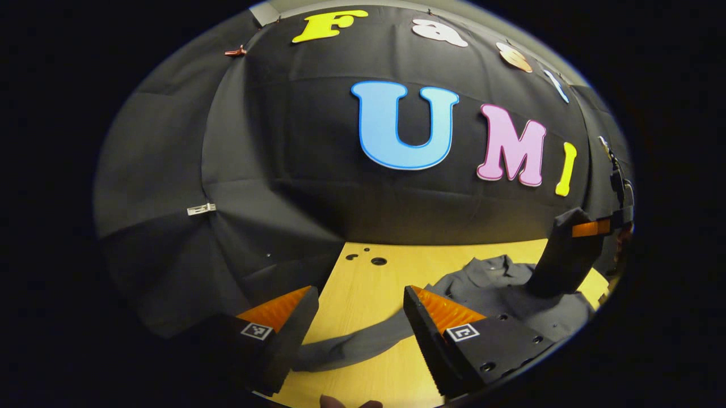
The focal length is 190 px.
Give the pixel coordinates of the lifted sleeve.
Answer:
[558,261]

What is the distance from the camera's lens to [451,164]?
514 mm

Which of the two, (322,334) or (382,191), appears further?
(382,191)

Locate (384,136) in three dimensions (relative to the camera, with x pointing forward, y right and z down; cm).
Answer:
(47.9, 6.3, -23.4)

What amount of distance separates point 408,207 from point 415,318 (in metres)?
0.514

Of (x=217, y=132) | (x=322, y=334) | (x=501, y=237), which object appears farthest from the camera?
(x=501, y=237)

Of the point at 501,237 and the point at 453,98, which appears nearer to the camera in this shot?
the point at 453,98

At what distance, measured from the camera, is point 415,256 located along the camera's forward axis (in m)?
0.606

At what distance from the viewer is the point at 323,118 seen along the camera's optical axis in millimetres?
462

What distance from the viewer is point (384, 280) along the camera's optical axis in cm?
48.0

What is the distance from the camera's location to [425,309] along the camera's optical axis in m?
0.099

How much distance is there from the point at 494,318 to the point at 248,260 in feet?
2.113

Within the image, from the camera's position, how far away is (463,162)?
1.664 ft

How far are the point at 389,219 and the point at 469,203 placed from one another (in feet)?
0.982

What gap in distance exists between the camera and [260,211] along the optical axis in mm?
525

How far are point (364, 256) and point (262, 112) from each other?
2.148 feet

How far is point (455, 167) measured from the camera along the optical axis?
51.7 centimetres

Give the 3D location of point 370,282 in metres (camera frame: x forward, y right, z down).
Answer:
(0.471, 0.022, 0.234)
